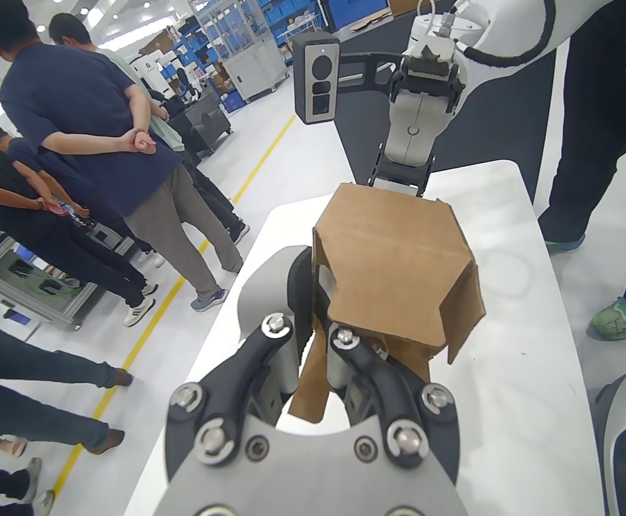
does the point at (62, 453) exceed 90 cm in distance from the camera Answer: Yep.
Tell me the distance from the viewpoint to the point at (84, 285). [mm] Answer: 2387
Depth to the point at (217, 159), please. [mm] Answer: 3767
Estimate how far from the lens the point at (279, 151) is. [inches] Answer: 112.6
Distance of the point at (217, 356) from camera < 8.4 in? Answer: Nope.
